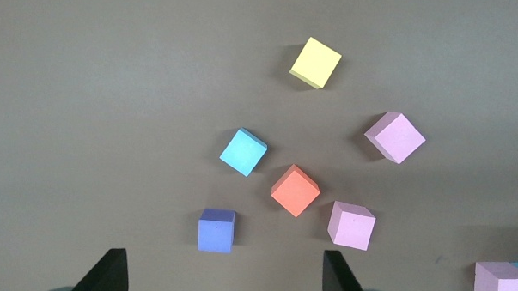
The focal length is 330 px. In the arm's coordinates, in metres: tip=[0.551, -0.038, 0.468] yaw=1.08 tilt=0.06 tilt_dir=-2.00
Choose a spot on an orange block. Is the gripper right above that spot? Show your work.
Orange block: at (295, 190)
Where the gripper would land: (254, 157)
Error right in the image: about 0.071 m
Error up in the image: about -0.059 m
Image right, in the arm's axes = (cos(yaw), sin(yaw)) = (cos(1.08), sin(1.08)) = (0.471, 0.882)
Image up, in the arm's axes = (-sin(yaw), cos(yaw)) = (-0.882, 0.471)
Move = error right * image right + error up * image up = 0.071 * (0.471, 0.882) + (-0.059) * (-0.882, 0.471) = (0.085, 0.035) m
Goal = tip + move = (0.551, -0.038) + (0.085, 0.035) = (0.636, -0.003) m
Distance to move = sqrt(0.085^2 + 0.035^2) = 0.092 m
Lined up (within 0.02 m)? 0.092 >= 0.02, so no
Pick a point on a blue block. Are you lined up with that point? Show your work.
Blue block: at (246, 148)
Where the gripper would land: (254, 157)
Error right in the image: about -0.014 m
Error up in the image: about 0.015 m
Image right, in the arm's axes = (cos(yaw), sin(yaw)) = (cos(1.08), sin(1.08)) = (0.471, 0.882)
Image up, in the arm's axes = (-sin(yaw), cos(yaw)) = (-0.882, 0.471)
Move = error right * image right + error up * image up = -0.014 * (0.471, 0.882) + 0.015 * (-0.882, 0.471) = (-0.020, -0.005) m
Goal = tip + move = (0.551, -0.038) + (-0.020, -0.005) = (0.531, -0.043) m
Distance to move = sqrt((-0.020)^2 + (-0.005)^2) = 0.021 m
Lined up (within 0.02 m)? 0.021 >= 0.02, so no
